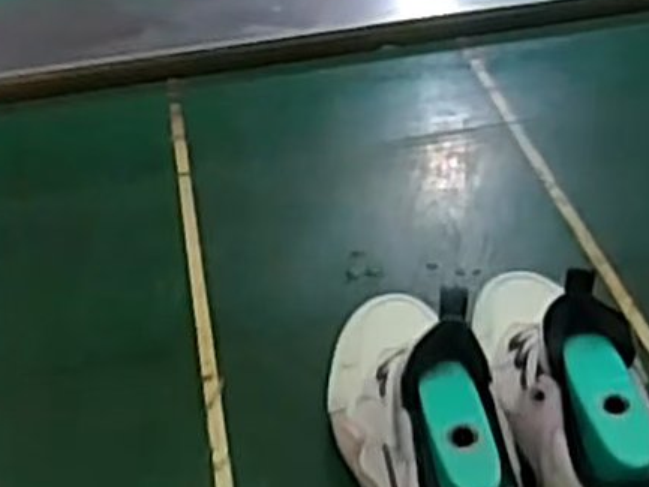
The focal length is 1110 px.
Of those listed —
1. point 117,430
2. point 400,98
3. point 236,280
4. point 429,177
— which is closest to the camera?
point 117,430

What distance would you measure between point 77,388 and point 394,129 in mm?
405

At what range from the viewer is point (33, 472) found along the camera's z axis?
74.7cm

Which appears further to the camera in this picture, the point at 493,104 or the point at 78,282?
the point at 493,104

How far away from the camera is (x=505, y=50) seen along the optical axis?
113.8 cm

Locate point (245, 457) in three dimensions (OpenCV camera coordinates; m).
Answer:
(-0.052, 0.140, 0.732)

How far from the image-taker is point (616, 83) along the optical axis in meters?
1.067

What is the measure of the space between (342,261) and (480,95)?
0.281 m

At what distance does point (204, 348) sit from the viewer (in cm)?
81.3

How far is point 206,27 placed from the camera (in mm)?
1141

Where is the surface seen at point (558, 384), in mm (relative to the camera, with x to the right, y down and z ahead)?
(128, 77, 608)

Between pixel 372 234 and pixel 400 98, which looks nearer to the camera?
pixel 372 234

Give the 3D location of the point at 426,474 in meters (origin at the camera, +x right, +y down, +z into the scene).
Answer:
(0.054, 0.121, 0.586)

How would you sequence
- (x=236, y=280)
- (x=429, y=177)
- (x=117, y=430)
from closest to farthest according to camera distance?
1. (x=117, y=430)
2. (x=236, y=280)
3. (x=429, y=177)

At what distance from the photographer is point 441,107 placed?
1.061m

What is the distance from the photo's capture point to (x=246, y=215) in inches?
37.34

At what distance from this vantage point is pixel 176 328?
2.733 feet

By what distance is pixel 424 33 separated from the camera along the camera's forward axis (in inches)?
45.13

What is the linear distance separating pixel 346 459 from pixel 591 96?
0.509 metres

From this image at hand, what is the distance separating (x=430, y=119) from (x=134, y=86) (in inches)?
11.82

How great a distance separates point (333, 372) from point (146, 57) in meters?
0.480

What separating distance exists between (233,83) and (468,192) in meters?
0.302

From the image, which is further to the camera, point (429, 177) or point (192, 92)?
point (192, 92)
